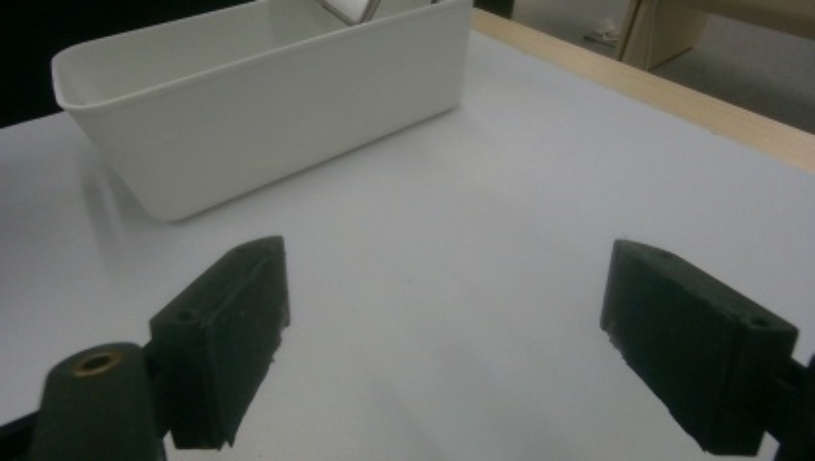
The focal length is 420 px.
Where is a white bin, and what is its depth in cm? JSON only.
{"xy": [220, 98], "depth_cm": 24.4}
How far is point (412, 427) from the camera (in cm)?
18.6
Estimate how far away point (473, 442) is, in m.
0.18
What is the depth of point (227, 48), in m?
0.35
